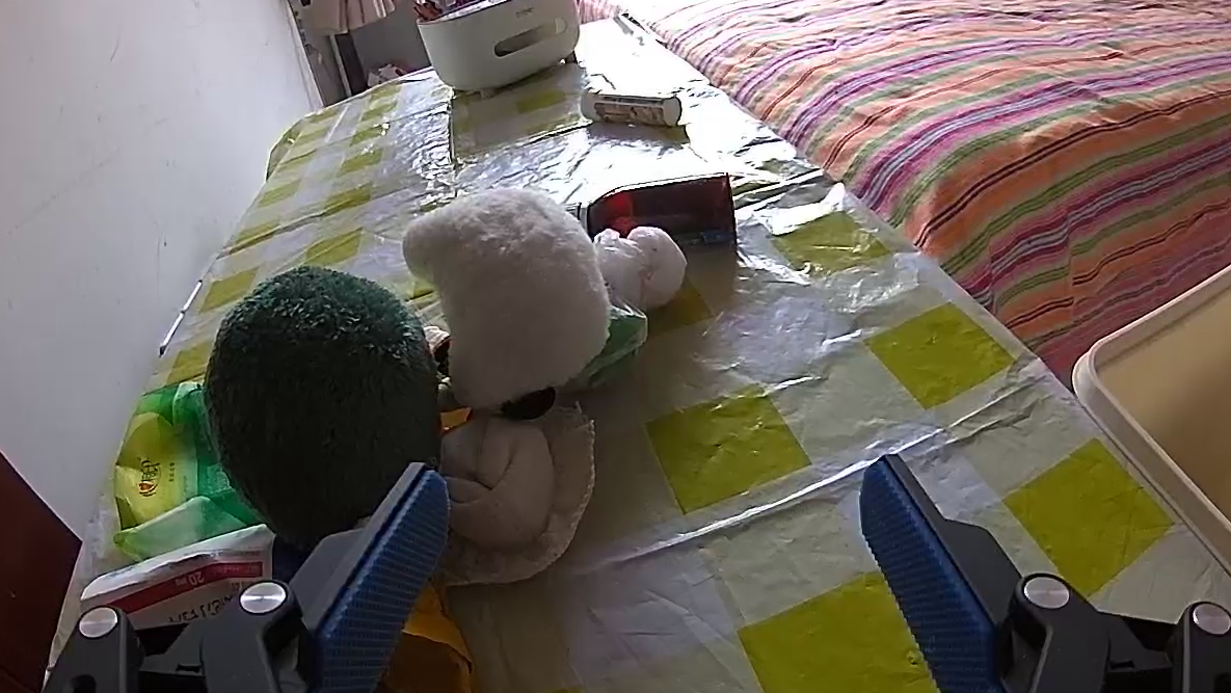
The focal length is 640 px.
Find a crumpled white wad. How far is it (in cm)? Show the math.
Location: (648, 261)
Edges: (630, 231), (659, 306)
Apparent span = sqrt((659 - 630)^2 + (306 - 231)^2) = 80 px
Real span: about 4.1 cm
Distance = focal length * real span / apparent span = 640 * 4.1 / 80 = 32.8 cm
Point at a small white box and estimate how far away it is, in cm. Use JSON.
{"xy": [635, 106], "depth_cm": 58.0}
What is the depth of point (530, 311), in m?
0.24
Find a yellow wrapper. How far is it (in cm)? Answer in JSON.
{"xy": [437, 661], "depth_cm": 17.5}
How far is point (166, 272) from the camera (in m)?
0.70
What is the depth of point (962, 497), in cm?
21.8
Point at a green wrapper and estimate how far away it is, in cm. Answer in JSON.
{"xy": [156, 475], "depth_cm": 25.7}
